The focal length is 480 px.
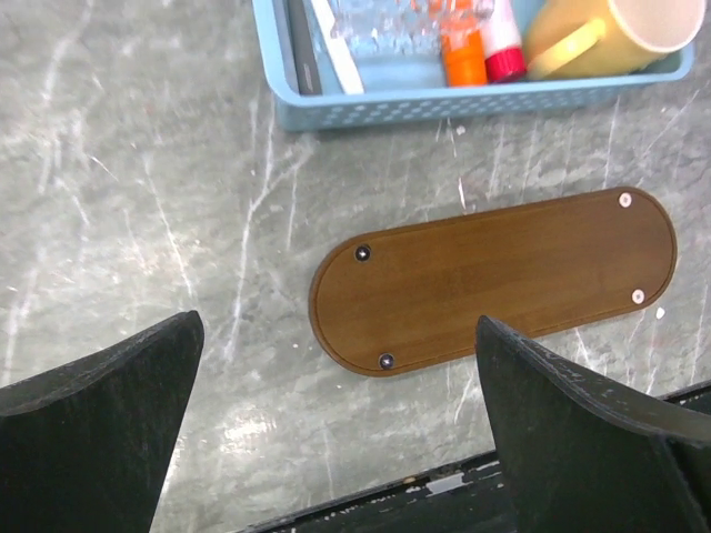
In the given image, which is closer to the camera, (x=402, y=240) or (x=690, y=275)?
(x=402, y=240)

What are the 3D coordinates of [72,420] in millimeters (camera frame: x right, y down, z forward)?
(-49, 27, 82)

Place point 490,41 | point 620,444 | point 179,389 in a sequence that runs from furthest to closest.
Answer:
point 490,41 → point 179,389 → point 620,444

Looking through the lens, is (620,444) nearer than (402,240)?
Yes

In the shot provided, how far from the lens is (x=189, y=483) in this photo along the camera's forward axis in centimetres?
32.5

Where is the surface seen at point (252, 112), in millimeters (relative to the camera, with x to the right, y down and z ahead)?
(-72, -108, 339)

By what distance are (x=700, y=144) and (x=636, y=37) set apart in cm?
21.3

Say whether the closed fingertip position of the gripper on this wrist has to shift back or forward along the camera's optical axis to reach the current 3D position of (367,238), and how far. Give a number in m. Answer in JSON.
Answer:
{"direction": "forward", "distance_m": 0.180}

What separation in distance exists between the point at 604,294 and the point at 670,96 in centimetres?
20.4

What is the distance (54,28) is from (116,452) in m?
0.320

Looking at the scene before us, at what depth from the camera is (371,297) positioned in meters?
0.330

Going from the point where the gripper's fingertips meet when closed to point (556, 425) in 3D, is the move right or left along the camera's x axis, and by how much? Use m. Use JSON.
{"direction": "right", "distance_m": 0.044}

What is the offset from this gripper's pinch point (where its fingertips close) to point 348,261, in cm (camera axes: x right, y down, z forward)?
(0.1, -2.2, 17.7)

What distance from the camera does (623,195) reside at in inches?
15.03

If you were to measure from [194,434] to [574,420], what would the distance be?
29.9 centimetres

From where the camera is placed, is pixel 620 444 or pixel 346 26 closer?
pixel 620 444

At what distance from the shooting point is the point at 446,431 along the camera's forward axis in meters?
0.372

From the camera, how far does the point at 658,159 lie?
0.425 meters

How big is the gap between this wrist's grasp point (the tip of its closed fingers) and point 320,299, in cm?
17.3

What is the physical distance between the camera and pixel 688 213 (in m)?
0.432

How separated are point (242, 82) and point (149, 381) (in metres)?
0.275

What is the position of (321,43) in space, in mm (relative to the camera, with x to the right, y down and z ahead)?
(-24, -160, 344)

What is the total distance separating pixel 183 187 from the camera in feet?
1.071

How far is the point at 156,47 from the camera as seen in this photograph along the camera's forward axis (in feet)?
1.060

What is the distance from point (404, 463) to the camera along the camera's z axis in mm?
363

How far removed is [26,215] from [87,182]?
4.2cm

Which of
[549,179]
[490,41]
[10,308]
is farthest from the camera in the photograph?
[549,179]
